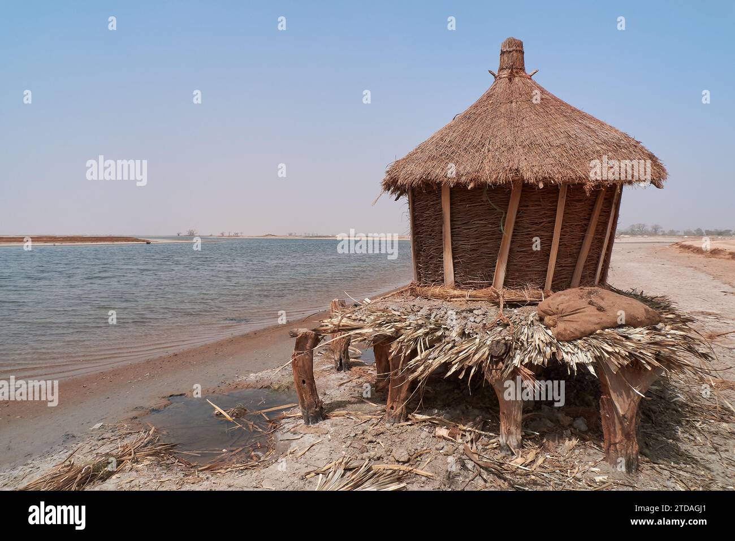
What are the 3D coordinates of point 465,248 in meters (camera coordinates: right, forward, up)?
(1.42, 5.95, 0.32)

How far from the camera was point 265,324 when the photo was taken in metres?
15.2

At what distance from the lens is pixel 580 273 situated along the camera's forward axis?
5.93 m

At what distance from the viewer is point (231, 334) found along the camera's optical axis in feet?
44.5

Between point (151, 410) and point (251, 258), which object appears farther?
point (251, 258)

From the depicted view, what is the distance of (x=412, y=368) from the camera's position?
5930mm

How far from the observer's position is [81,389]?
8.81 meters

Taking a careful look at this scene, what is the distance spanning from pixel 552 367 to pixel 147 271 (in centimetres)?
3339

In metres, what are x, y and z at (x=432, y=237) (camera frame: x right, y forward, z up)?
(1.01, 6.30, 0.51)

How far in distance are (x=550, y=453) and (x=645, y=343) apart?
178 cm

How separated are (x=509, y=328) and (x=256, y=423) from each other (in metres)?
4.58

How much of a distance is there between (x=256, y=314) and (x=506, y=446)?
13.7 metres

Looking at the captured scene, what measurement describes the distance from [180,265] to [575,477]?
4008 centimetres

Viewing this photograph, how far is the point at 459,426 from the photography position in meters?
5.64

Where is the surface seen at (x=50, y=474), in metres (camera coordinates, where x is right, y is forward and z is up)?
(-4.00, 5.15, -2.57)

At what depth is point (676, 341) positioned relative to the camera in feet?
14.5

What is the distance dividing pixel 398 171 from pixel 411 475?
4.17 metres

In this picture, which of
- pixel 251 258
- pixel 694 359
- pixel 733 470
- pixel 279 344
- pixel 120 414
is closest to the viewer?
pixel 733 470

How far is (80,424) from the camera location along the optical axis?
7.16 meters

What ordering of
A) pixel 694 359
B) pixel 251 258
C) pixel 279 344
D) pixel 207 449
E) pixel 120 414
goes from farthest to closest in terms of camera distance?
pixel 251 258 > pixel 279 344 > pixel 694 359 > pixel 120 414 > pixel 207 449

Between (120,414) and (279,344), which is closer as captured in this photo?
(120,414)

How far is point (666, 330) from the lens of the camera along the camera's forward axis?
4.76 meters
